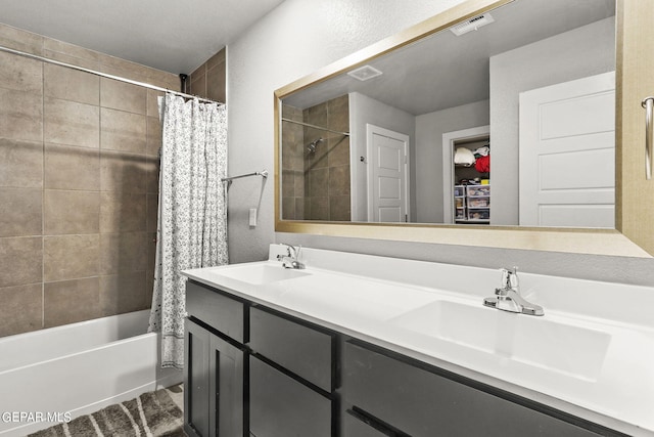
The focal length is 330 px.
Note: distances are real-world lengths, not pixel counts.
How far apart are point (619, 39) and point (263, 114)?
5.60 feet

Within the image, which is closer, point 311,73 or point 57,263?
point 311,73

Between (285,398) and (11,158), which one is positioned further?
(11,158)

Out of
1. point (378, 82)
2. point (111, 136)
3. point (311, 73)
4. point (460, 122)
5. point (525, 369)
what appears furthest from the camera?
point (111, 136)

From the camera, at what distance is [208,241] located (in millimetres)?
2264

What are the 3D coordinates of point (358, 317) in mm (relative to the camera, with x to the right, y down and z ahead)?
(84, 268, 903)

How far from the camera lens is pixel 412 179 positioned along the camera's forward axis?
1.34m

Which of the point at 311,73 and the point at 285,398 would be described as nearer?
the point at 285,398

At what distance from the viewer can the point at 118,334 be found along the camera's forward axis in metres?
2.53

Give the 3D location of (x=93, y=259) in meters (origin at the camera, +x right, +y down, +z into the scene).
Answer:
(-1.74, 0.31, 2.49)

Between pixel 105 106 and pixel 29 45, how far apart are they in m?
0.54

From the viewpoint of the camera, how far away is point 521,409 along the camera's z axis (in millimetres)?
560

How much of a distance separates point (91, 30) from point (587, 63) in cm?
276

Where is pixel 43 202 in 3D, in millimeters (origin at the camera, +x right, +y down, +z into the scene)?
(-1943, -112, 2289)

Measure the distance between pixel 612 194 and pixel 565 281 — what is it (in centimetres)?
26

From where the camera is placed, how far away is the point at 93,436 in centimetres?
167

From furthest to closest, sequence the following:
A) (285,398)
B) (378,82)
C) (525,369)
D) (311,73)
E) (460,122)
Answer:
1. (311,73)
2. (378,82)
3. (460,122)
4. (285,398)
5. (525,369)

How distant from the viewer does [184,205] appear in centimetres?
212

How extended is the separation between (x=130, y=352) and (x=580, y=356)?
222cm

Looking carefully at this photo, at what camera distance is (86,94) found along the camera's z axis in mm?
2455

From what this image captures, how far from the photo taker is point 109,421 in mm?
1795

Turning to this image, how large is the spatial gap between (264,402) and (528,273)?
95cm

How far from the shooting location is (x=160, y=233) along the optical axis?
6.87 feet
